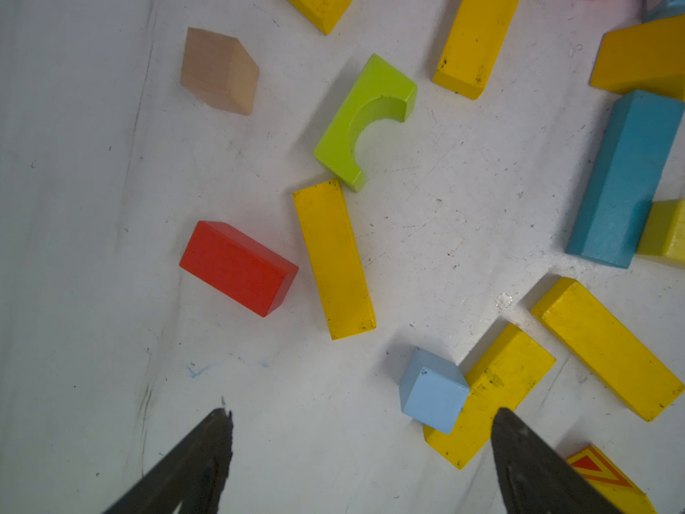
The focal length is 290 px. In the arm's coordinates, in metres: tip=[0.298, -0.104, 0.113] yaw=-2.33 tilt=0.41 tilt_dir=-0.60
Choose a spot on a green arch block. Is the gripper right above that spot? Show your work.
Green arch block: pixel (381, 97)
Going straight down, the gripper lands at: (362, 334)
Offset right in the image ≈ 0.010 m
Offset up in the image ≈ 0.127 m
Image right, in the arm's axes = (cos(yaw), sin(yaw)) = (cos(-2.33), sin(-2.33)) = (-0.688, -0.725)
Image up, in the arm's axes = (-sin(yaw), cos(yaw)) = (0.725, -0.688)
Move = offset right × image right + offset up × image up = 0.010 × (-0.688, -0.725) + 0.127 × (0.725, -0.688) = (0.085, -0.095) m
Goal = tip + move = (0.298, -0.104) + (0.085, -0.095) = (0.383, -0.199) m
Distance to move = √(0.085² + (-0.095)²) = 0.127 m
Lined up (within 0.02 m)? 0.127 ≥ 0.02, so no
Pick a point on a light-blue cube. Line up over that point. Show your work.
Light-blue cube: pixel (435, 389)
Going straight down, the gripper lands at: (362, 334)
Offset right in the image ≈ 0.042 m
Offset up in the image ≈ -0.025 m
Image right, in the arm's axes = (cos(yaw), sin(yaw)) = (cos(-2.33), sin(-2.33)) = (-0.688, -0.725)
Image up, in the arm's axes = (-sin(yaw), cos(yaw)) = (0.725, -0.688)
Move = offset right × image right + offset up × image up = 0.042 × (-0.688, -0.725) + (-0.025) × (0.725, -0.688) = (-0.047, -0.013) m
Goal = tip + move = (0.298, -0.104) + (-0.047, -0.013) = (0.251, -0.117) m
Distance to move = √((-0.047)² + (-0.013)²) = 0.049 m
Lined up before moving (within 0.02 m)? 0.049 ≥ 0.02, so no
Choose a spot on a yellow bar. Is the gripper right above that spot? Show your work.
Yellow bar: pixel (318, 200)
Going straight down, the gripper lands at: (362, 334)
Offset right in the image ≈ -0.027 m
Offset up in the image ≈ 0.078 m
Image right, in the arm's axes = (cos(yaw), sin(yaw)) = (cos(-2.33), sin(-2.33)) = (-0.688, -0.725)
Image up, in the arm's axes = (-sin(yaw), cos(yaw)) = (0.725, -0.688)
Move = offset right × image right + offset up × image up = -0.027 × (-0.688, -0.725) + 0.078 × (0.725, -0.688) = (0.075, -0.034) m
Goal = tip + move = (0.298, -0.104) + (0.075, -0.034) = (0.373, -0.138) m
Distance to move = √(0.075² + (-0.034)²) = 0.082 m
Lined up (within 0.02 m)? 0.082 ≥ 0.02, so no
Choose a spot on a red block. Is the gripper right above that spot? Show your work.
Red block: pixel (227, 259)
Going straight down, the gripper lands at: (362, 334)
Offset right in the image ≈ -0.078 m
Offset up in the image ≈ 0.044 m
Image right, in the arm's axes = (cos(yaw), sin(yaw)) = (cos(-2.33), sin(-2.33)) = (-0.688, -0.725)
Image up, in the arm's axes = (-sin(yaw), cos(yaw)) = (0.725, -0.688)
Move = offset right × image right + offset up × image up = -0.078 × (-0.688, -0.725) + 0.044 × (0.725, -0.688) = (0.086, 0.026) m
Goal = tip + move = (0.298, -0.104) + (0.086, 0.026) = (0.384, -0.078) m
Distance to move = √(0.086² + 0.026²) = 0.090 m
Lined up (within 0.02 m)? 0.090 ≥ 0.02, so no
